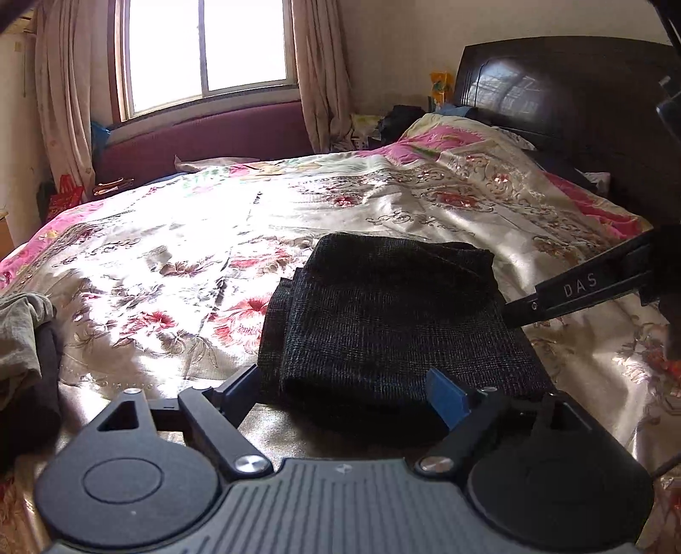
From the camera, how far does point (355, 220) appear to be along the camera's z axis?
1.930 ft

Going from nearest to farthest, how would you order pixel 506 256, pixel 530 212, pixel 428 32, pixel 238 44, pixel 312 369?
pixel 312 369 < pixel 506 256 < pixel 530 212 < pixel 428 32 < pixel 238 44

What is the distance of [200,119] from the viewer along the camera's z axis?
177.2 cm

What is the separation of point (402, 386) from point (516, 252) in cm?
36.1

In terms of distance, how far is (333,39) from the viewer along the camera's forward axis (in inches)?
64.96

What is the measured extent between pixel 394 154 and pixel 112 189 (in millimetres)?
1722

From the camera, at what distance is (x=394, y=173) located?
79.9 centimetres

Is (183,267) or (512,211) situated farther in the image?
(512,211)

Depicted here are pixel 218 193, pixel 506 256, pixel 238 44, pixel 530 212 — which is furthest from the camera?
pixel 238 44

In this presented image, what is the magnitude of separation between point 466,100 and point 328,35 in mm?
1159

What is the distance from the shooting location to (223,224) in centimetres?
57.9

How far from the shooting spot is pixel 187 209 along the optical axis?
69.5cm

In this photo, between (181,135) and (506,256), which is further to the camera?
(181,135)

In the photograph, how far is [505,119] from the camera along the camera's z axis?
101.0cm

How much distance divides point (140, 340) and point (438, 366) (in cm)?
29.1

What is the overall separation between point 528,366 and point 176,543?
9.05 inches

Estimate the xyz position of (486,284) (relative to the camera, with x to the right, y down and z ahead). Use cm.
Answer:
(13.8, -1.0, 28.4)

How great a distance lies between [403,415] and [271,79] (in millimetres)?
2515

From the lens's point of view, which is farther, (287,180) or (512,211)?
(287,180)

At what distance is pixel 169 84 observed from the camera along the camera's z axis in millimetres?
1738

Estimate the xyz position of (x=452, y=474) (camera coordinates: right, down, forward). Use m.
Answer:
(0.023, 0.038, 0.057)

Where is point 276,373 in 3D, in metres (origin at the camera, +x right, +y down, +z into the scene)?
(-0.052, 0.062, 0.243)

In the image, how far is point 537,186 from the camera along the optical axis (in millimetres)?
625
